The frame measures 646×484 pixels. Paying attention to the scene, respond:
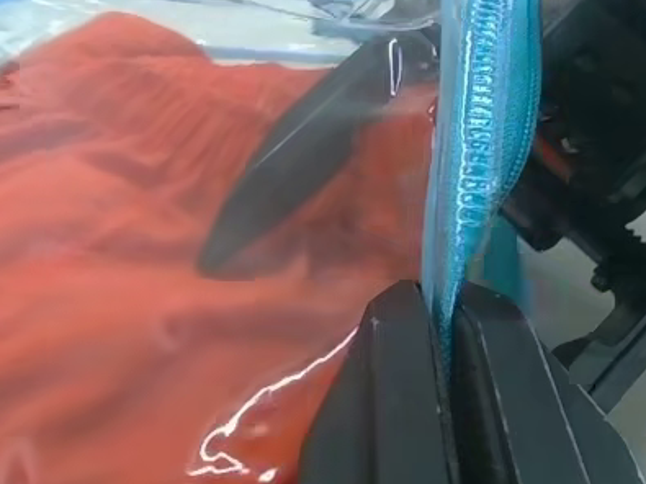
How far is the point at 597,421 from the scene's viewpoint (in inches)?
2.51

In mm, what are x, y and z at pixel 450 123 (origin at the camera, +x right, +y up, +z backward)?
(19, 17, -94)

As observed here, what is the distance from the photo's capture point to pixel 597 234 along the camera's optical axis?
150 mm

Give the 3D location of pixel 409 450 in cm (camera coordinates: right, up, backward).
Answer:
(0.8, -1.9, -5.9)

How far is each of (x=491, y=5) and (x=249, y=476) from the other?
7.9 centimetres

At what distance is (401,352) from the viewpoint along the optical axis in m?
0.071

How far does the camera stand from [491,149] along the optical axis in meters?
0.092

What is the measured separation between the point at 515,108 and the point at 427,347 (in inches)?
1.73

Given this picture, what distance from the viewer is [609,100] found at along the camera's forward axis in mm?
127

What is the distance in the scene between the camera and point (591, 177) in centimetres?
13.7

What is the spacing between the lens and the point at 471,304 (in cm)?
8.0

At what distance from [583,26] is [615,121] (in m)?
0.020

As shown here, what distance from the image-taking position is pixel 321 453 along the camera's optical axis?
6.4 cm

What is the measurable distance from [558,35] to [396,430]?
3.80 inches

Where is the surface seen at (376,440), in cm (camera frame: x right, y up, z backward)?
(0.5, -1.9, -6.0)

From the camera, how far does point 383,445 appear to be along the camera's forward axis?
60mm
